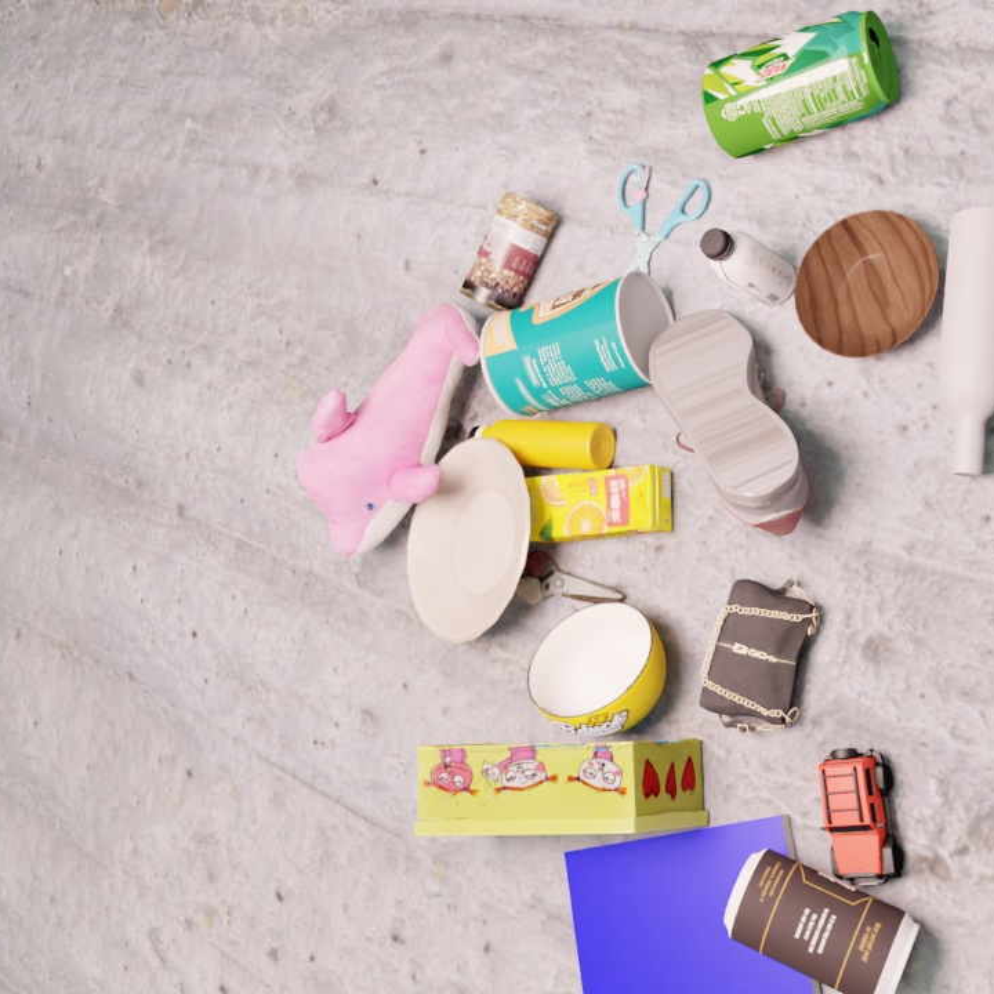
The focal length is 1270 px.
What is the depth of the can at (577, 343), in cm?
111.4
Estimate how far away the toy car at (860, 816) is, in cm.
94.6
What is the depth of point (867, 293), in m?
0.991
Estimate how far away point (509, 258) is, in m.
1.173
